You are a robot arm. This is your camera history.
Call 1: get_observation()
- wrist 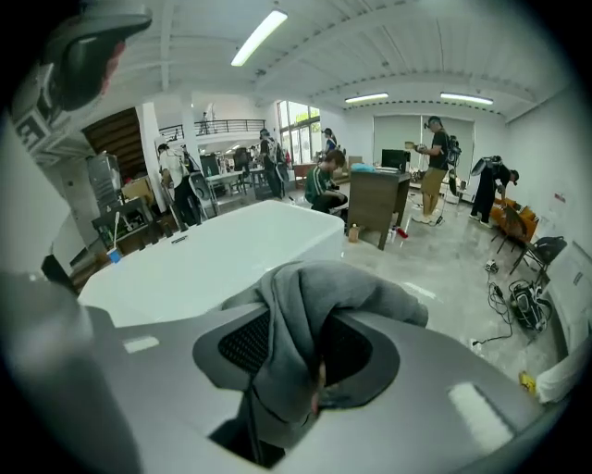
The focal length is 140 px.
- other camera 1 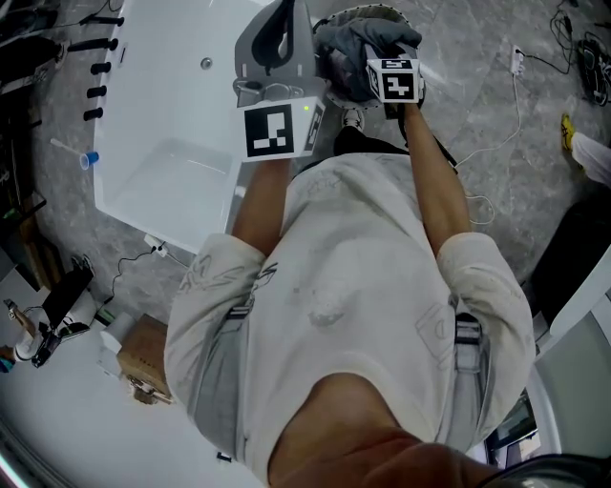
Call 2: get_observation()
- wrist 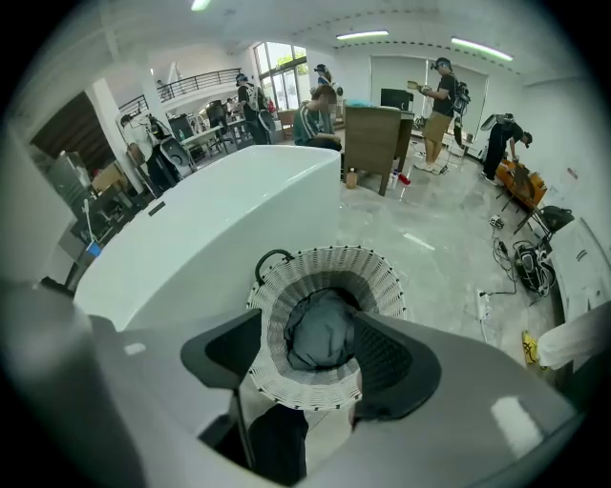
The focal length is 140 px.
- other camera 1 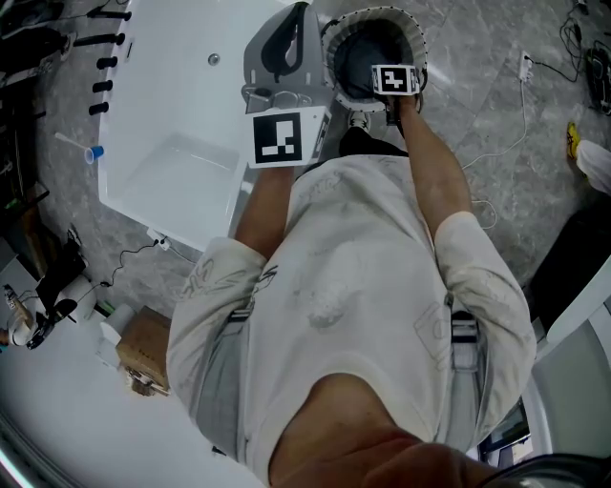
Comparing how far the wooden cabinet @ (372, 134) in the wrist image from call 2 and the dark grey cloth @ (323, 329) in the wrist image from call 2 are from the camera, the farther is the wooden cabinet.
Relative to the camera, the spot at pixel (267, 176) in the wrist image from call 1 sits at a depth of 2.86m.
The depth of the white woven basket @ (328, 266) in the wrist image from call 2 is 0.48m.
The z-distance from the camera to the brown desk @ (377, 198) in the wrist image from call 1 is 1.14m.
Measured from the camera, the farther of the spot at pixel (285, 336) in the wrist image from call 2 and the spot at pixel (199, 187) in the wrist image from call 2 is the spot at pixel (199, 187) in the wrist image from call 2.
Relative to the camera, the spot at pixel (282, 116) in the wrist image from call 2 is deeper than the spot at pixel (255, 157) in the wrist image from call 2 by 1.94m.
